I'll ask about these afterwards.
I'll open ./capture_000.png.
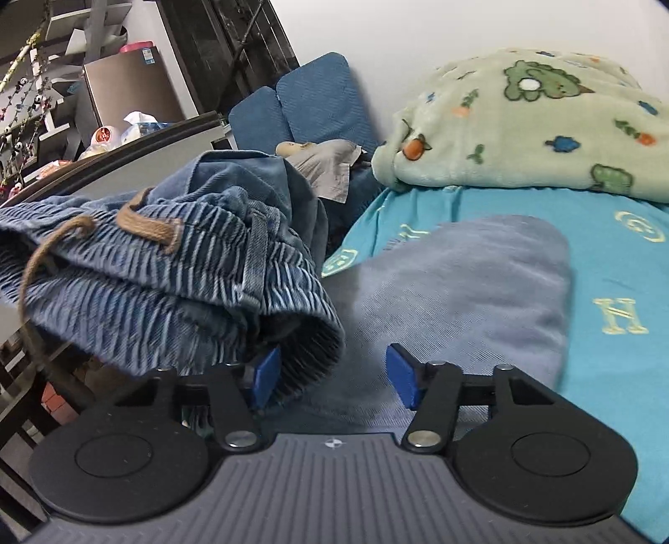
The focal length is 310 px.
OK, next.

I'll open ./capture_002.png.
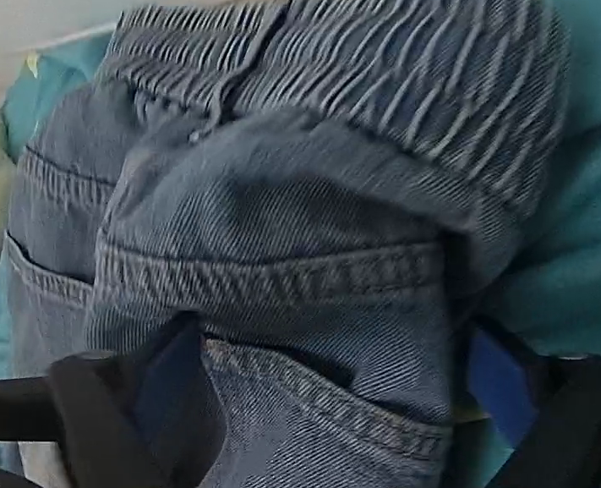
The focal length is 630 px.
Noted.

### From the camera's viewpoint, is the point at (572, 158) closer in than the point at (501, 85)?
no

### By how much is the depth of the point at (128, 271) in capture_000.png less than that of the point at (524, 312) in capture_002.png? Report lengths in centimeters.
4.6 cm

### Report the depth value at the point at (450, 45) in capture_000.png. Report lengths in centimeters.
84.4 cm

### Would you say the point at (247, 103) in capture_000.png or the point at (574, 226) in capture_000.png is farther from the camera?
the point at (247, 103) in capture_000.png

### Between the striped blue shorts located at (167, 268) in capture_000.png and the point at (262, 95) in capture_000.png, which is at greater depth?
the point at (262, 95) in capture_000.png

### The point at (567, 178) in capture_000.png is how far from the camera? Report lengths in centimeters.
36.3 cm

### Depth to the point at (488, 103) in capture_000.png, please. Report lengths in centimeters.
49.1 cm

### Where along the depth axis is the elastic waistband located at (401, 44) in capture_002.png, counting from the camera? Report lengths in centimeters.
13.7 cm

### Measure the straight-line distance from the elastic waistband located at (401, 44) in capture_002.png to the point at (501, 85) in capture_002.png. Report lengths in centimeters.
2.5 cm

